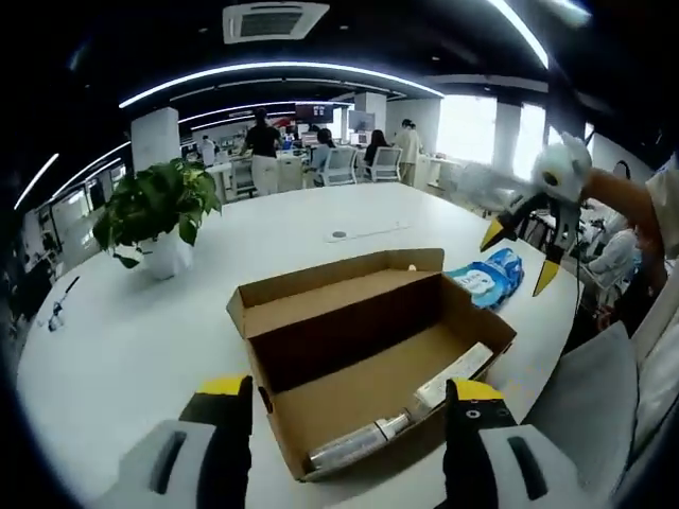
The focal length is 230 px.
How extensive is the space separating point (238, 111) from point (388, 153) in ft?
16.050

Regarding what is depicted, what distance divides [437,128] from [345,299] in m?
5.462

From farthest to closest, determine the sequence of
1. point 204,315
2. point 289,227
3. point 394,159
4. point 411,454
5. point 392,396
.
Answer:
point 394,159 > point 289,227 > point 204,315 > point 392,396 > point 411,454

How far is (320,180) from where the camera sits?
257.8cm

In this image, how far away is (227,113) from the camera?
4237 millimetres

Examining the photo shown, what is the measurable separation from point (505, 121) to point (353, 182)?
3423mm

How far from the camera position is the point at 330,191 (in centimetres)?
103.2

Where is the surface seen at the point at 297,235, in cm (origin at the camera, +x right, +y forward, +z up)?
(-14.7, 61.5, 11.5)

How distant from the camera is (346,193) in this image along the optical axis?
39.42 inches

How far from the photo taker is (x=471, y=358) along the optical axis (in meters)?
0.225

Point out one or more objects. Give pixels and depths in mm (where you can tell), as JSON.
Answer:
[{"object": "blue wipes pack", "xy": [490, 278], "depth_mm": 399}, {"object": "potted plant", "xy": [159, 212]}, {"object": "brown shoe box", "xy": [366, 387], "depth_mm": 262}, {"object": "white table", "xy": [127, 339]}]

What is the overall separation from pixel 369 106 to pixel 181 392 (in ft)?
21.388

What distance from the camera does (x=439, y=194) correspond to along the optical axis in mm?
4025

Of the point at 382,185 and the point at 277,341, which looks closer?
the point at 277,341

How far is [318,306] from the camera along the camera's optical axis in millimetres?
279

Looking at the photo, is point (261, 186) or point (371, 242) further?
point (261, 186)

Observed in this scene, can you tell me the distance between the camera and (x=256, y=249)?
55.1 centimetres

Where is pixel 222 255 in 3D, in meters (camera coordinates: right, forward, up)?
(-0.340, 0.527, 0.058)
